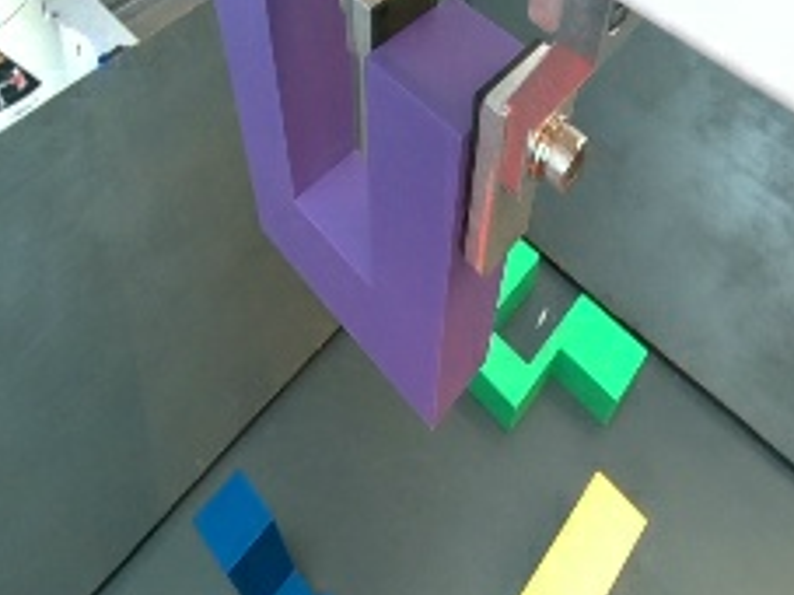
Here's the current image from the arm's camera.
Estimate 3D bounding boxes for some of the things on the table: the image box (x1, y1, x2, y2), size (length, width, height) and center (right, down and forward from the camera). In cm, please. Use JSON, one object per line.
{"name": "green block", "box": [553, 294, 647, 424], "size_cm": [6.0, 4.9, 3.0], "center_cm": [15.1, 3.9, 42.2]}

